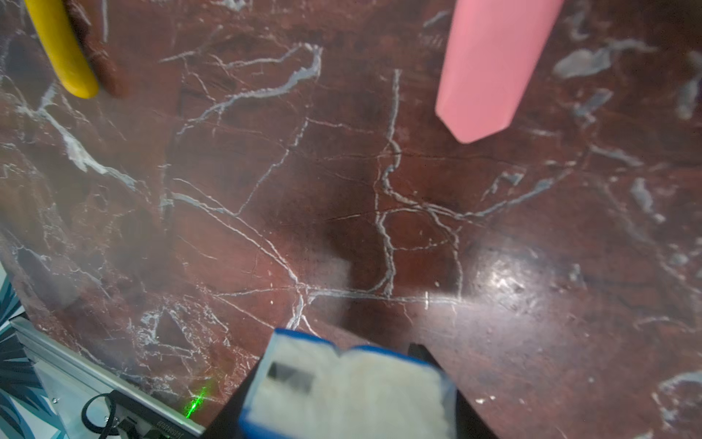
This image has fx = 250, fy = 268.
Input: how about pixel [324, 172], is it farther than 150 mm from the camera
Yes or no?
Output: no
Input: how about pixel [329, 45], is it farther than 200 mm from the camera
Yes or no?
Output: no
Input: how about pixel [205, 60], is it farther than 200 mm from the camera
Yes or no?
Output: no
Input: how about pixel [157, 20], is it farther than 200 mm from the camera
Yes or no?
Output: no
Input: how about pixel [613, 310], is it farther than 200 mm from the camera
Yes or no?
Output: no
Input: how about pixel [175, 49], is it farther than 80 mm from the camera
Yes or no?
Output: yes
